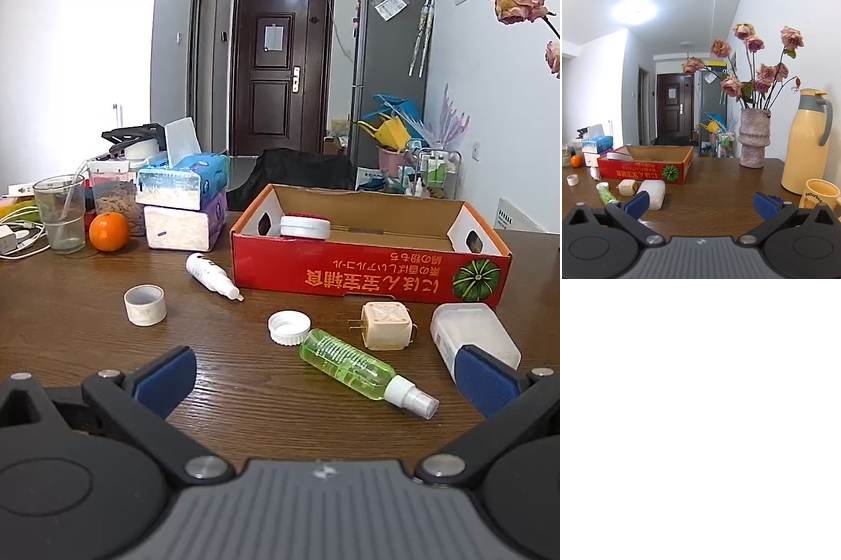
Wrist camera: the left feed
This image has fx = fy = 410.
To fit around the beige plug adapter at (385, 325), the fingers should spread 2 inches.
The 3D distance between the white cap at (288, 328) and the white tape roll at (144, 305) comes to 7 inches.
